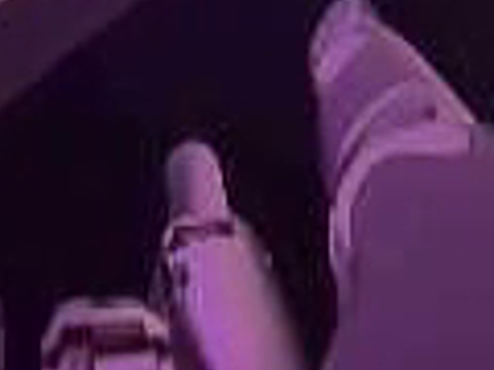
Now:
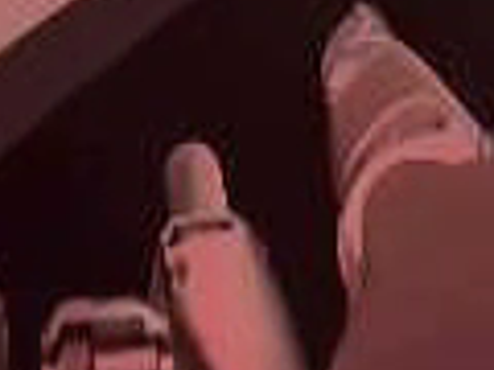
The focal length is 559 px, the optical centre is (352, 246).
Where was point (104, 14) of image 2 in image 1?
out of view
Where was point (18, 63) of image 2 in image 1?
[18, 13]
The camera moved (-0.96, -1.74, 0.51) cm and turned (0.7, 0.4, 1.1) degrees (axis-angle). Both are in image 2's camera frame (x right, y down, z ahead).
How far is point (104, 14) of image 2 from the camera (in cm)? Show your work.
Same point in image 1: out of view, so can't triangulate
Depth ~ 29.3 cm
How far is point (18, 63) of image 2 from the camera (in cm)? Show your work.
Same point in image 1: (18, 13)
Lens distortion: too large to triangulate
Depth ~ 24.8 cm
